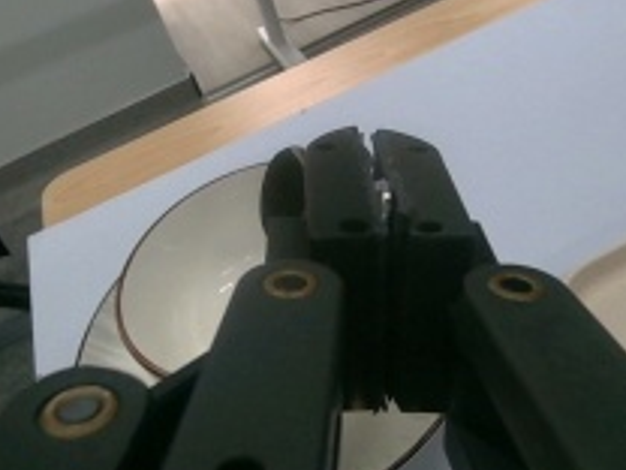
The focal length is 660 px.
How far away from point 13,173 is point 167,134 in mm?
1415

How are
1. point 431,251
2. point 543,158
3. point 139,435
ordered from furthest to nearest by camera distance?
point 543,158
point 431,251
point 139,435

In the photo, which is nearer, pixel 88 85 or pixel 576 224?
pixel 576 224

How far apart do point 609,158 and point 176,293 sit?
23.2cm

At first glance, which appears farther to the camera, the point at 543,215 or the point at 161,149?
the point at 161,149

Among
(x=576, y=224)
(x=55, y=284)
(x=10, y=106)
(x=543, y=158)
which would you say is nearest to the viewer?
(x=576, y=224)

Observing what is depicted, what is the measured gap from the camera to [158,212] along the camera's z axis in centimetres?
41.3

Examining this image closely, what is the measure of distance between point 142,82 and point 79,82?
0.165m

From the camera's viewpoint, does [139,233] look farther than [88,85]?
No

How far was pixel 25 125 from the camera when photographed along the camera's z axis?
5.590ft

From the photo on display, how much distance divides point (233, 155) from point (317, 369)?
1.243 feet

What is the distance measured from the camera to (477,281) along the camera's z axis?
0.079 meters

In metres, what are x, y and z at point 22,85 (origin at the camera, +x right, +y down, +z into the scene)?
(-0.738, -0.379, 1.649)

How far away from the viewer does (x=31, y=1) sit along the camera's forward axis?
5.087ft

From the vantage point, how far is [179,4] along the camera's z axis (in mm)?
2423

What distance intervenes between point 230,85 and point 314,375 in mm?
1872

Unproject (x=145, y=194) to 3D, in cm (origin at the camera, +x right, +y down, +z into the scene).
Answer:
(-11.0, -2.7, 43.2)

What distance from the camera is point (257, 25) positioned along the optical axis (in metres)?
2.123

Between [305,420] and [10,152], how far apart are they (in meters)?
1.866

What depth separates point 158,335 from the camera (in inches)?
10.16

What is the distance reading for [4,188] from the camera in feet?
5.778

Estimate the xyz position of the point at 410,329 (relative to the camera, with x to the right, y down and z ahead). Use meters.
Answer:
(0.013, 0.013, 0.089)

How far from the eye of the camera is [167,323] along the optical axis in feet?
0.873
